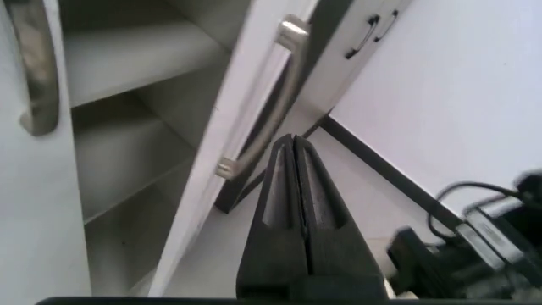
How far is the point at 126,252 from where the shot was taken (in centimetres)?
59.5

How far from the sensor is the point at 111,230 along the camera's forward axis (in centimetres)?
60.9

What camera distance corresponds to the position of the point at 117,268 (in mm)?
568
